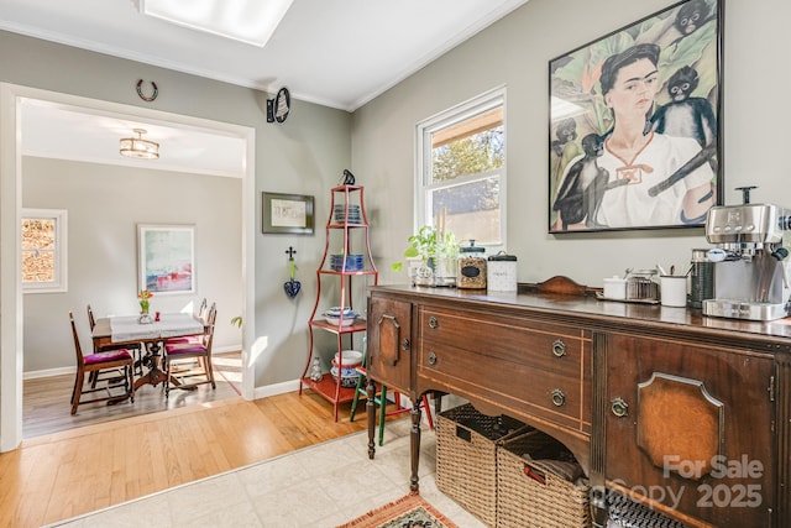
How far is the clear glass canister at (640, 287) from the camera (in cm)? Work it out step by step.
Endpoints: (626, 285), (659, 285)
Real size ≈ 12.9 cm
Size in pixels = 659 − 626 = 33 px
Focal length ≈ 390 px
Distance from the camera = focal length × real size ÷ size in pixels = 390 × 12.9 ÷ 33 = 152.5 cm
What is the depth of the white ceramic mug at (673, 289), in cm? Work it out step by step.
Endpoints: (673, 275), (673, 307)
Real size ≈ 11.6 cm
Size in pixels = 307 − 275 = 32 px
Distance from the camera = focal length × real size ÷ size in pixels = 390 × 11.6 ÷ 32 = 141.4 cm
